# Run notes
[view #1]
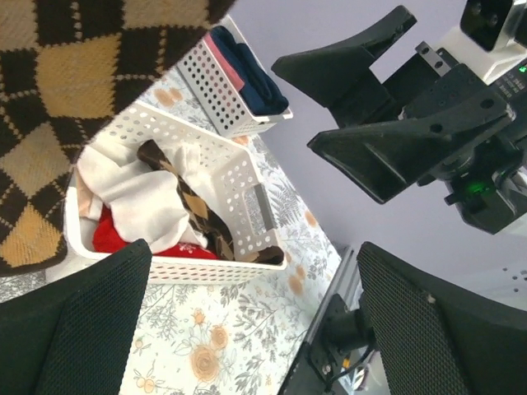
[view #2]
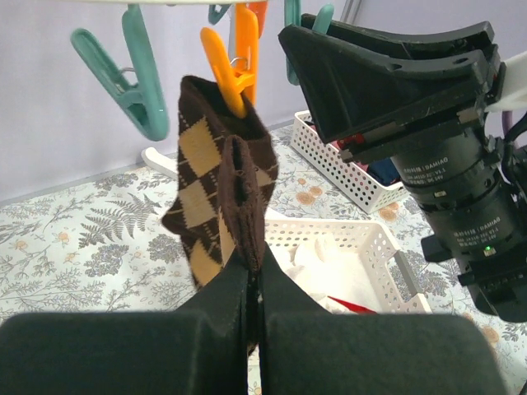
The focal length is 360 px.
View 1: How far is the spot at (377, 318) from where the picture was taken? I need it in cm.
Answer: The range from the camera to the spot at (377, 318) is 12.5 centimetres.
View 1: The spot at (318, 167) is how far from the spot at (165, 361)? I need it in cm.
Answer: The actual distance between the spot at (165, 361) and the spot at (318, 167) is close to 62.4 centimetres.
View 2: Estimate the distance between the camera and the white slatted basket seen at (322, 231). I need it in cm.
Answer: Relative to the camera, the white slatted basket seen at (322, 231) sits at a depth of 60.0 centimetres.
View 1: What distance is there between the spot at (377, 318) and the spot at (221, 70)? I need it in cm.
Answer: The distance separating the spot at (377, 318) and the spot at (221, 70) is roughly 61.4 centimetres.
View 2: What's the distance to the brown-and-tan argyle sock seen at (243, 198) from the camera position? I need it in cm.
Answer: The brown-and-tan argyle sock seen at (243, 198) lies at roughly 11.1 centimetres from the camera.
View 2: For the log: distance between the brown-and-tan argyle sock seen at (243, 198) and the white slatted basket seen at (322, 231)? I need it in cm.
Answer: Going straight from the brown-and-tan argyle sock seen at (243, 198) to the white slatted basket seen at (322, 231) covers 50.4 centimetres.
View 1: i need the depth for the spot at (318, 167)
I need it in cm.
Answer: The range from the camera to the spot at (318, 167) is 89.3 centimetres.
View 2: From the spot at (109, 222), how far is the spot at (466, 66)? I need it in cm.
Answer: The actual distance between the spot at (109, 222) and the spot at (466, 66) is close to 56.8 centimetres.
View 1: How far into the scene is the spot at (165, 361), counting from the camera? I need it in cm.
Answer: The spot at (165, 361) appears at a camera distance of 37.7 centimetres.
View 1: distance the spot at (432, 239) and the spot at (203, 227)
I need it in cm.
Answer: The spot at (203, 227) lies at a distance from the spot at (432, 239) of about 59.2 centimetres.
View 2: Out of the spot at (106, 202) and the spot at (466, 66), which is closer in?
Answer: When the spot at (106, 202) and the spot at (466, 66) are compared by distance to the camera, the closer is the spot at (466, 66).
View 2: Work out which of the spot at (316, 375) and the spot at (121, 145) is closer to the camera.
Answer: Looking at the spot at (316, 375) and the spot at (121, 145), the camera sits closer to the spot at (316, 375).
